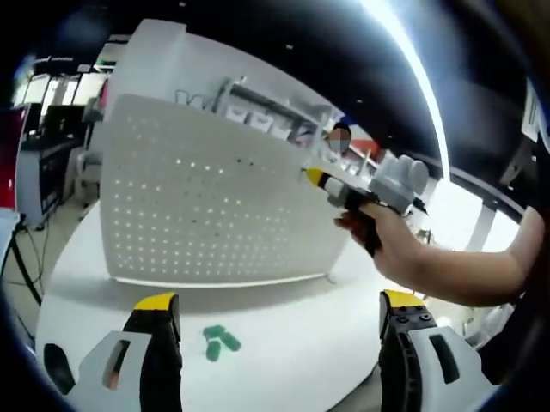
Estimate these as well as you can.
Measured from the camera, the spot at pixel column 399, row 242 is 7 inches away.
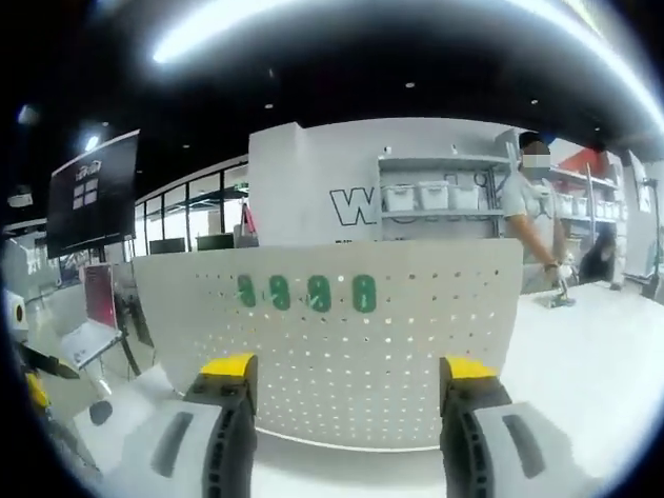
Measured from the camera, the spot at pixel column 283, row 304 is 11 inches away.
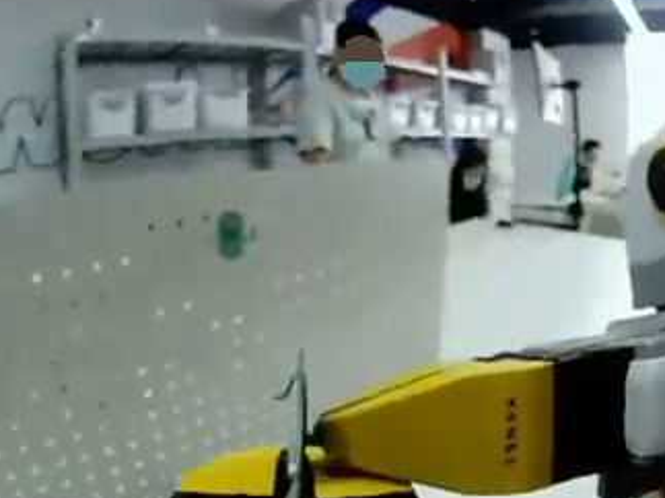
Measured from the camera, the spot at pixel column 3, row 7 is 72 inches away.
